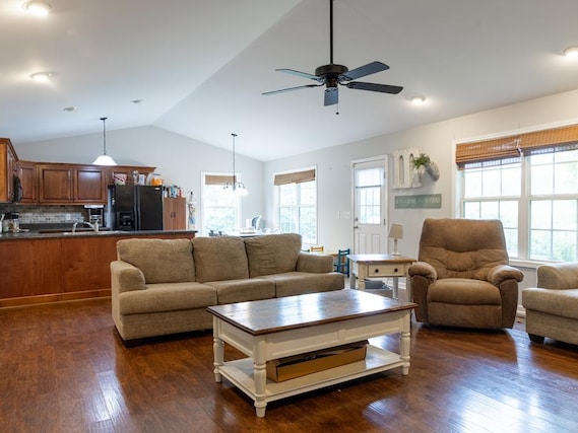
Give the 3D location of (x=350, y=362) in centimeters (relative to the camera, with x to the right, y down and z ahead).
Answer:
(41, 97, 276)

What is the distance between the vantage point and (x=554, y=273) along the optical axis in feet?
11.5

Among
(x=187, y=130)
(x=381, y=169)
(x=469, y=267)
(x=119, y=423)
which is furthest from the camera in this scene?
(x=187, y=130)

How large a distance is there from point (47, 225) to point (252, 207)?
13.5 feet

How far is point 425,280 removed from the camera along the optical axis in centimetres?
398

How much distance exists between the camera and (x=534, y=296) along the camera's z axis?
3.53m

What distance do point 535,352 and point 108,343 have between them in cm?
360

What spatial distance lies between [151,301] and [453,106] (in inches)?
159

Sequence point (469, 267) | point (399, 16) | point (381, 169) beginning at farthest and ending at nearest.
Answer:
point (381, 169) → point (469, 267) → point (399, 16)

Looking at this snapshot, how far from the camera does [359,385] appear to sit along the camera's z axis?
270 cm

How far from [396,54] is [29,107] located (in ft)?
14.7

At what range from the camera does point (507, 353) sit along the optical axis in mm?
3286

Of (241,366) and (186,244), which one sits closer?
(241,366)

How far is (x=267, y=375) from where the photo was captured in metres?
2.53

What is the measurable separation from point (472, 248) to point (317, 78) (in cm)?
245

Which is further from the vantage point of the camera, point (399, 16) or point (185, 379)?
point (399, 16)

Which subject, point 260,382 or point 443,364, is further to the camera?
point 443,364

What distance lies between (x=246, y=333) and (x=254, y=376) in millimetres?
250

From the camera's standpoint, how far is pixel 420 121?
5627 mm

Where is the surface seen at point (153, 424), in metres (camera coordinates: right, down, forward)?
(-0.72, 1.12, 2.25)

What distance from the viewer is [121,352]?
3462 mm

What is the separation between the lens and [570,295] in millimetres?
3294

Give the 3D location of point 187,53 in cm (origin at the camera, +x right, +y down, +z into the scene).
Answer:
(-108, -175, 449)
